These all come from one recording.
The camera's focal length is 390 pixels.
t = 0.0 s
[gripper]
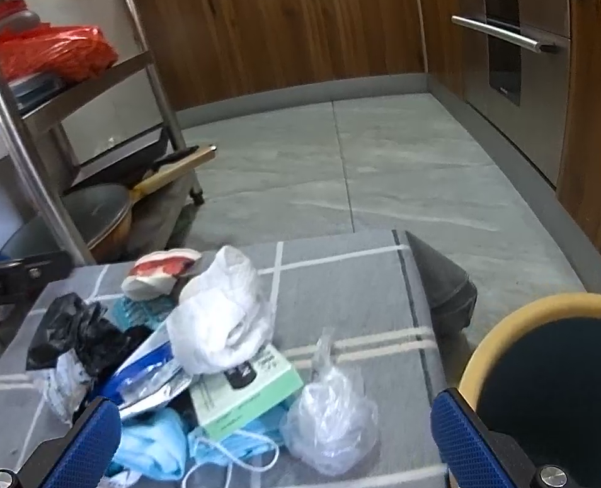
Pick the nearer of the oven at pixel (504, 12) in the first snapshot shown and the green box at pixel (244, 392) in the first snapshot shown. The green box
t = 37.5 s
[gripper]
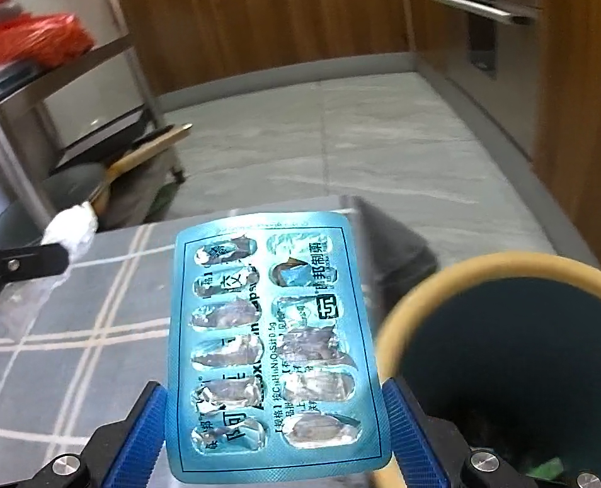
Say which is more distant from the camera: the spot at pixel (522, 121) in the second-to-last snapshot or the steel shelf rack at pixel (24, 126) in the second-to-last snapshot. The spot at pixel (522, 121) in the second-to-last snapshot
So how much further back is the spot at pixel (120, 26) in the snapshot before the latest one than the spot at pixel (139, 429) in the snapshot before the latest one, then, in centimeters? 108.6 cm
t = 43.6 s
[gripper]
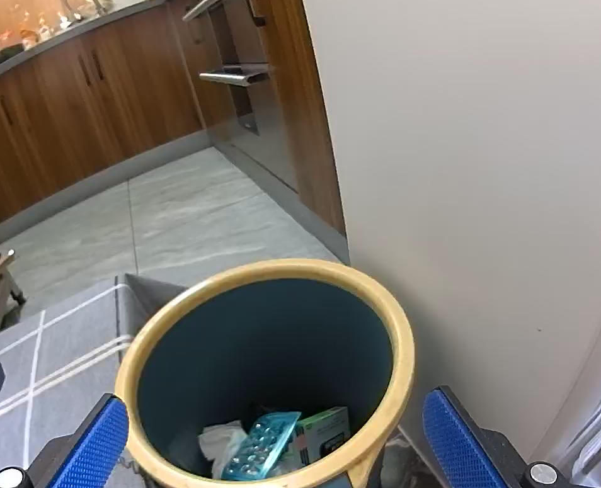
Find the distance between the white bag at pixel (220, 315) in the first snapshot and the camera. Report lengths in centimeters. 25.6 cm
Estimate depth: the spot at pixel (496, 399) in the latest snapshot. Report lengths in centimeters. 25.6 cm
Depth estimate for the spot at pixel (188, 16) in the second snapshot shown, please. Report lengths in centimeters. 141.8 cm
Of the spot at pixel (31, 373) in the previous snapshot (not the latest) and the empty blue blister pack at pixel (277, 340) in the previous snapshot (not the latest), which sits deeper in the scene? The spot at pixel (31, 373) in the previous snapshot (not the latest)
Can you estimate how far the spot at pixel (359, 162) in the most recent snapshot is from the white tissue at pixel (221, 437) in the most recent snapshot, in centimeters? 32.3 cm
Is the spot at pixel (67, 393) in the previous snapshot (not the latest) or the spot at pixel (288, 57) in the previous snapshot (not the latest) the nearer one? The spot at pixel (67, 393) in the previous snapshot (not the latest)
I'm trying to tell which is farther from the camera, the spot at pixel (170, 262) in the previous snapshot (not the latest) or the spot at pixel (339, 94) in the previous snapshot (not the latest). The spot at pixel (339, 94) in the previous snapshot (not the latest)
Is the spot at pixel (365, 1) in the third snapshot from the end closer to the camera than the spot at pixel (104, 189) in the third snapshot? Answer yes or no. Yes
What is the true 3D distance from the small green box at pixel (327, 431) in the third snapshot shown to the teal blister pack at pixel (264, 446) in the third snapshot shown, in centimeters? 8.9 cm
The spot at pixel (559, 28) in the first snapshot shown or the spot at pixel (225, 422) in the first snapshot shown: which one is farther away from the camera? The spot at pixel (559, 28) in the first snapshot shown
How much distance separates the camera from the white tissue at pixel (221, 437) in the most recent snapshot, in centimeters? 38.8 cm
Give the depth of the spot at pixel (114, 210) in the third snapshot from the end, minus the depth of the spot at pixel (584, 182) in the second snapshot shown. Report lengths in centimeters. 17.3 cm
